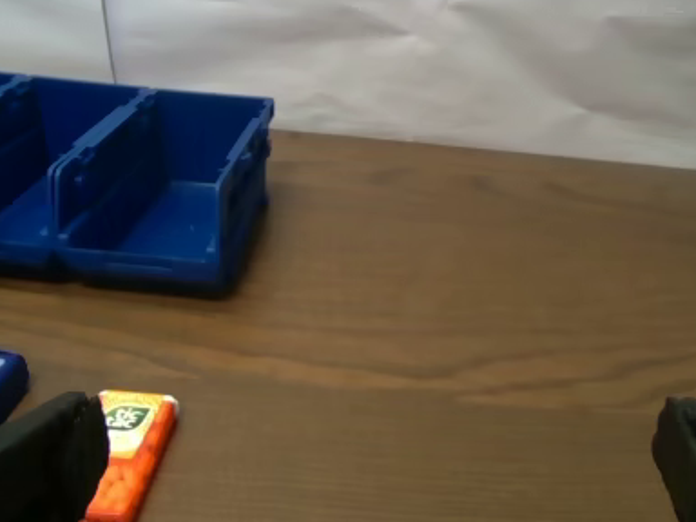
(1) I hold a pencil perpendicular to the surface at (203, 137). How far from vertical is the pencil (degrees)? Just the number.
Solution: 88
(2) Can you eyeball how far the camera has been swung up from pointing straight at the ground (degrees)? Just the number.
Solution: 55
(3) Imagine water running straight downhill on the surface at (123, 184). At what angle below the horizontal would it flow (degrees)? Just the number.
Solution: 90
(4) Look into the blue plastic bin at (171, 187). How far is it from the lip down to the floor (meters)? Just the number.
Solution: 0.081
